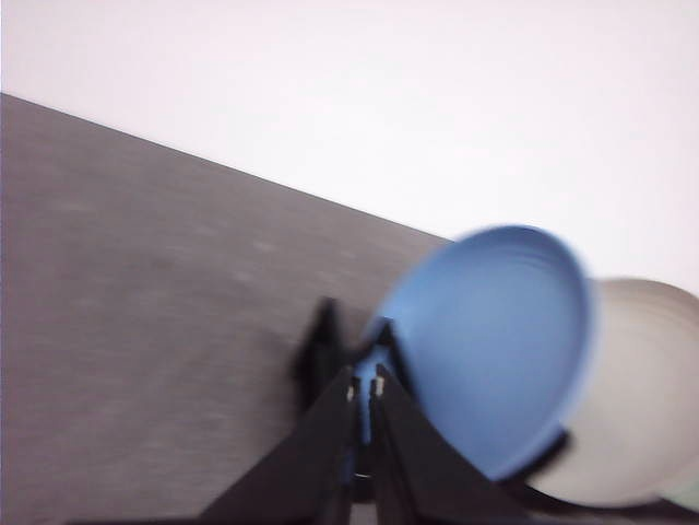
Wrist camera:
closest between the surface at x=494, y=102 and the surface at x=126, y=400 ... the surface at x=126, y=400
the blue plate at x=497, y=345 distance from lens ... 0.36 m
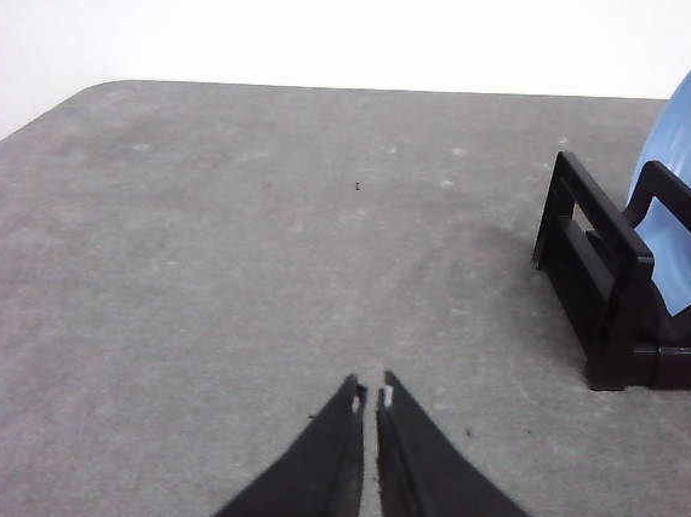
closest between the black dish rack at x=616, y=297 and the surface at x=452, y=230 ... the black dish rack at x=616, y=297
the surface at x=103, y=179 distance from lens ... 0.48 m
